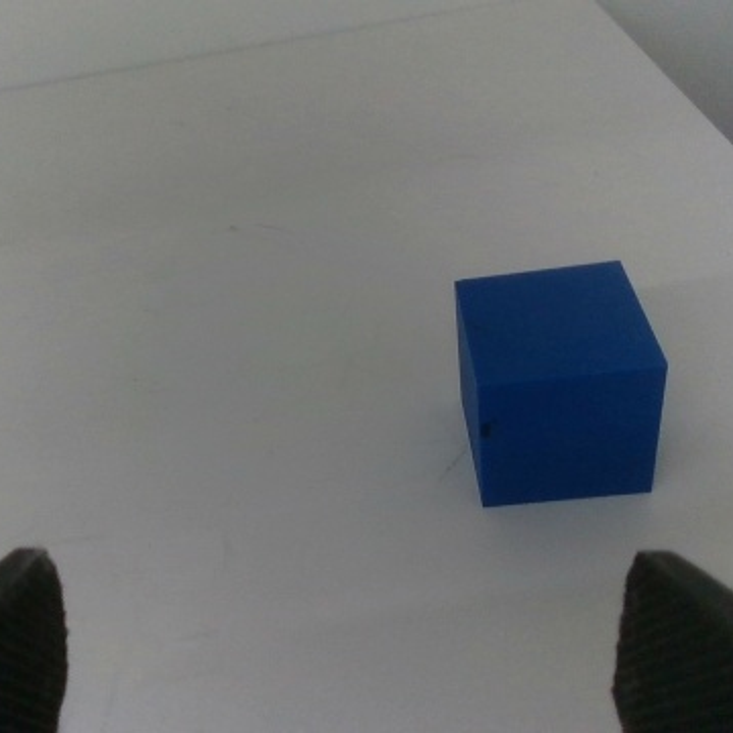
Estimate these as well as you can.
how much further forward from the jaw tips to the blue cube
Answer: About 13.0 cm.
What's the sideways correction so the jaws line up with the blue cube?
Answer: Right: 6.3 cm.
